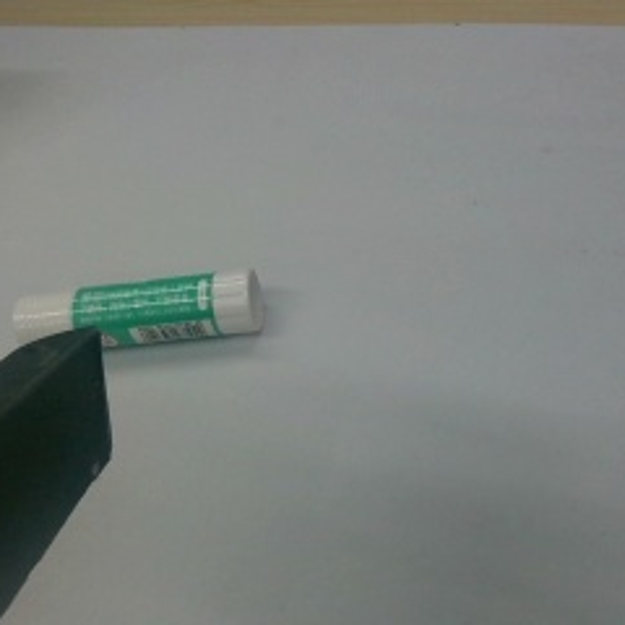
Q: Any idea how wide the white ribbed cap @ (x=238, y=292) is?
A: 18 millimetres
Q: Based on this photo, what's the distance between the white ribbed cap @ (x=238, y=292) and the green glue stick @ (x=207, y=305)?
A: 13 millimetres
Q: Give me the depth of the white ribbed cap @ (x=238, y=292).
A: 212 millimetres
